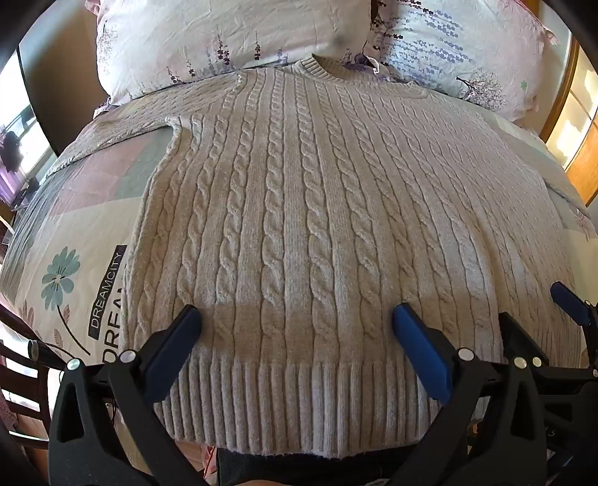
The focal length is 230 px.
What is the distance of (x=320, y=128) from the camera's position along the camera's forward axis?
0.620 ft

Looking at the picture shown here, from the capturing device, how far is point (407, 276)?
0.119 meters

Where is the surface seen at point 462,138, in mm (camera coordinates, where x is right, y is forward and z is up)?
(201, 205, 134)

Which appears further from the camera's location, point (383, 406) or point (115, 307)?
point (115, 307)

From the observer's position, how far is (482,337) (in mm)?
98

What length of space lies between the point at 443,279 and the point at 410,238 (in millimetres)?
33

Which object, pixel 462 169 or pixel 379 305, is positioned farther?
pixel 462 169

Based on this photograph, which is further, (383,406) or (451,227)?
(451,227)

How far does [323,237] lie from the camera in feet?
0.427

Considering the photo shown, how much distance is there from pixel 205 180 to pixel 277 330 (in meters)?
0.117

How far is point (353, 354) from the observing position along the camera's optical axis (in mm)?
100

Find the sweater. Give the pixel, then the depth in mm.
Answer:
(299,209), 141 mm

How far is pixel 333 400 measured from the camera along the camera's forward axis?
0.089 metres

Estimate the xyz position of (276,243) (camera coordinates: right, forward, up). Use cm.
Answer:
(-1.2, 12.9, 0.3)

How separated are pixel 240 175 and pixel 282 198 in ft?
0.128

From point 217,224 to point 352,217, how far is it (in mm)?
83

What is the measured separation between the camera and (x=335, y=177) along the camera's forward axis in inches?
6.11

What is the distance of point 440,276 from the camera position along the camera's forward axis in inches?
4.64

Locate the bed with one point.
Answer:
[86,232]
